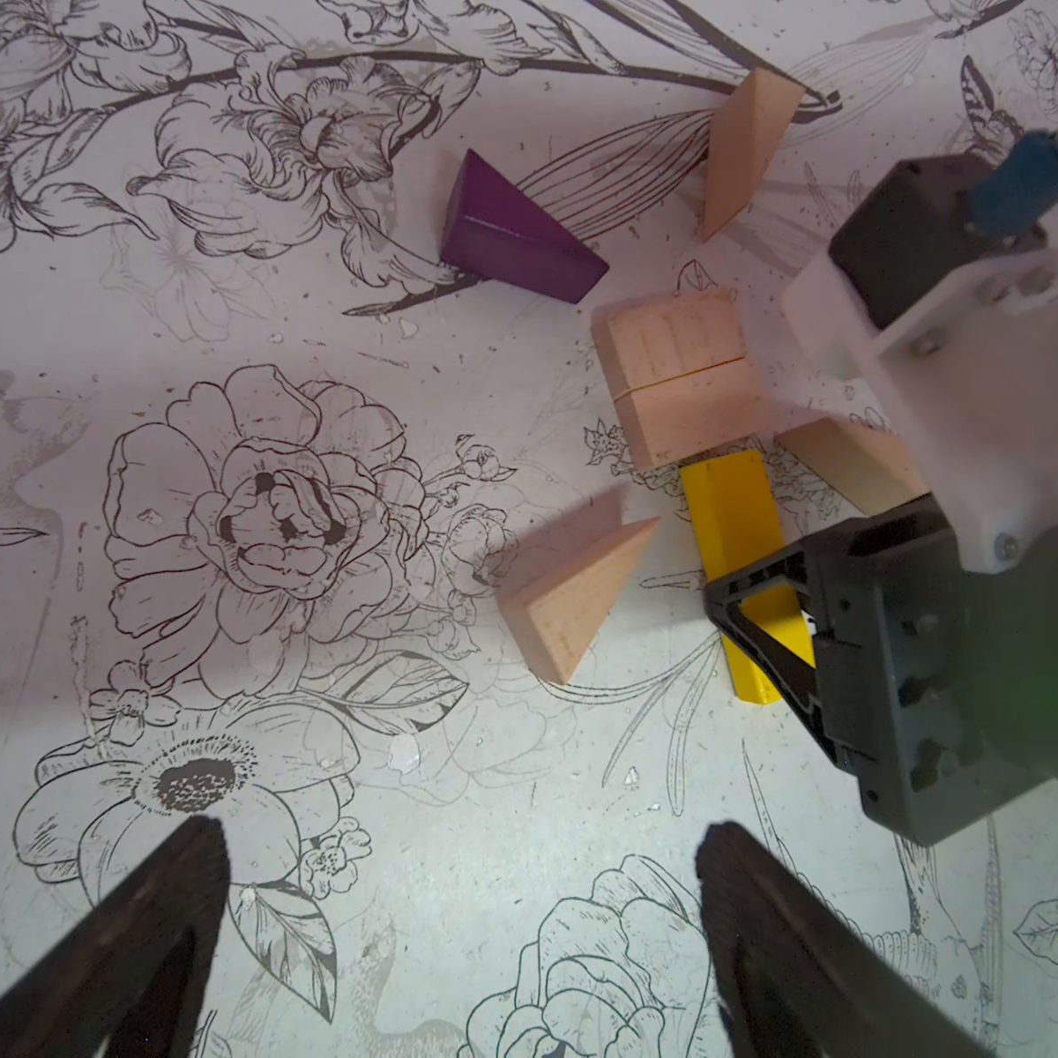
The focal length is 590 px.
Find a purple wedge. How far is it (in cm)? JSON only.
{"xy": [515, 234], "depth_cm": 20.8}
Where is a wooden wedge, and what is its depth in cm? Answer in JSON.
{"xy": [573, 593], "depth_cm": 19.6}
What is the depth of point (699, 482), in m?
0.23
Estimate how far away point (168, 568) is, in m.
0.19
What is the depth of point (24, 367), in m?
0.19
